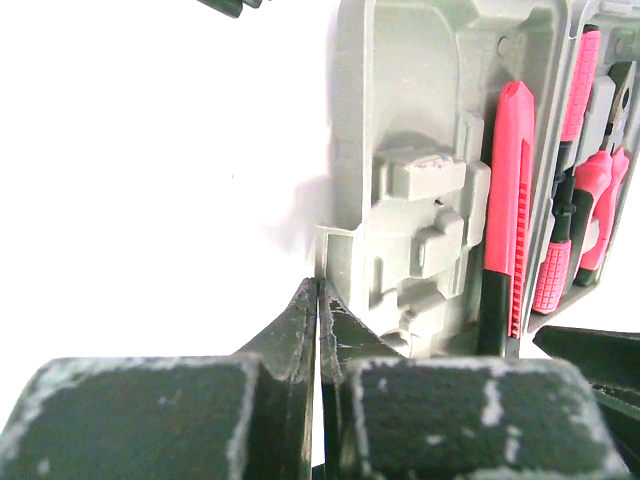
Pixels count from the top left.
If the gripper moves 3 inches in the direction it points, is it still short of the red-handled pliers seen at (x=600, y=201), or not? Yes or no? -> yes
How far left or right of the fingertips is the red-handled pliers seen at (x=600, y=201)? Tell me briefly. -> I'd say 7.8 inches to the right.
